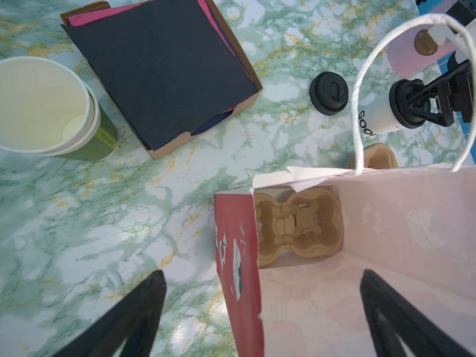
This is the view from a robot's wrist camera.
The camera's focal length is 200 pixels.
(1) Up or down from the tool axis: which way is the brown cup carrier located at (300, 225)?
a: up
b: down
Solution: b
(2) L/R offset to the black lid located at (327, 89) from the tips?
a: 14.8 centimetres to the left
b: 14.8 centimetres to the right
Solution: b
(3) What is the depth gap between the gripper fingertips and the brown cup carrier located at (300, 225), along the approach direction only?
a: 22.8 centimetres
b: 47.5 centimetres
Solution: a
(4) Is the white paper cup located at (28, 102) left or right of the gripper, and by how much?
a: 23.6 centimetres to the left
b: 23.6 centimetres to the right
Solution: a
